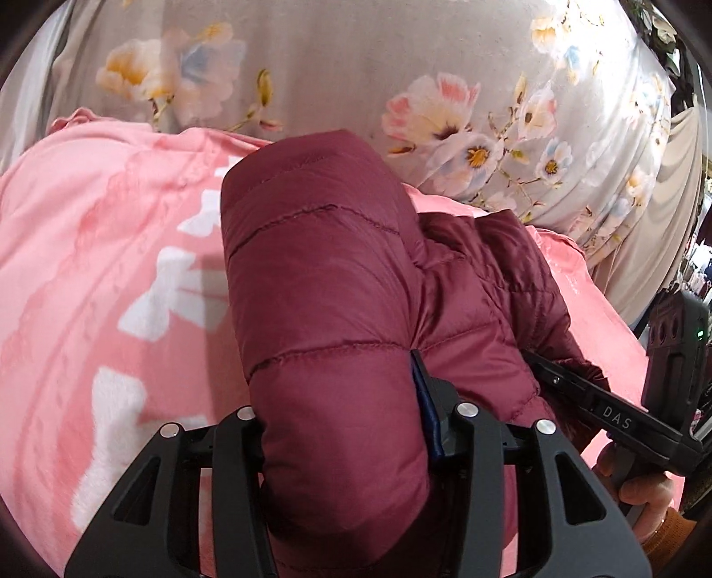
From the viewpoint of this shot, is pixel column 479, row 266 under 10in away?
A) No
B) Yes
B) Yes
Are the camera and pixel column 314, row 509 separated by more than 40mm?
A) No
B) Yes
B) Yes
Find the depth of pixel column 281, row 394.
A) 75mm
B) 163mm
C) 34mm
A) 75mm
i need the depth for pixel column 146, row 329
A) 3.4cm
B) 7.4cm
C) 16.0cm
C) 16.0cm
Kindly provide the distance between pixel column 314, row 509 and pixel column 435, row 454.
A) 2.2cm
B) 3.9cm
B) 3.9cm
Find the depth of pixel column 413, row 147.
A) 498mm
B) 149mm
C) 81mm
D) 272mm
A) 498mm
